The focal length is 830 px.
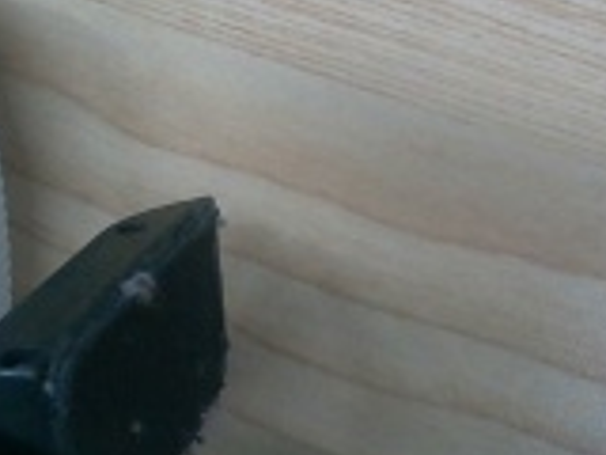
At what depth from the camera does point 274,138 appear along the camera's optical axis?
0.121 m

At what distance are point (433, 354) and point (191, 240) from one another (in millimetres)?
36

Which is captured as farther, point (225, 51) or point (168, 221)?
point (225, 51)

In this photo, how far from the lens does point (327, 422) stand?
4.01 inches

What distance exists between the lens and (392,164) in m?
0.116

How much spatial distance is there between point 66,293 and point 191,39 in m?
0.067

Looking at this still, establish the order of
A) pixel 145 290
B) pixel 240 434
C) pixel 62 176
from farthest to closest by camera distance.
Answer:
pixel 62 176 > pixel 240 434 > pixel 145 290

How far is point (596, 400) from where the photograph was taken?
96mm

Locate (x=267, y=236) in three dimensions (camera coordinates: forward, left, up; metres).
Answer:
(0.114, 0.004, -0.001)

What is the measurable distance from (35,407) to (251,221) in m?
0.055

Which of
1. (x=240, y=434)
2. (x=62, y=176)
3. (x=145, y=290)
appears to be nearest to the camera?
(x=145, y=290)

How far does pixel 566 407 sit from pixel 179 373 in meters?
0.046

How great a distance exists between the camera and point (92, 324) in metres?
0.069

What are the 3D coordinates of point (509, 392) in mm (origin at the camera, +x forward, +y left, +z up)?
(99, -25, -20)

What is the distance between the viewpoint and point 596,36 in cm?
12.1

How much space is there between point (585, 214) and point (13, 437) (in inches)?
2.94

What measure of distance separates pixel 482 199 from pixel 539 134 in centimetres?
1.3

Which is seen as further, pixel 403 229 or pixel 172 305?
pixel 403 229

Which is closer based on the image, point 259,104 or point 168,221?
point 168,221

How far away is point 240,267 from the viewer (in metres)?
0.113

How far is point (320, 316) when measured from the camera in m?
0.108

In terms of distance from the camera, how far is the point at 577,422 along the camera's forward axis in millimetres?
96

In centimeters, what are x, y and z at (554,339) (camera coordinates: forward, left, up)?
(10.1, -3.2, -1.4)
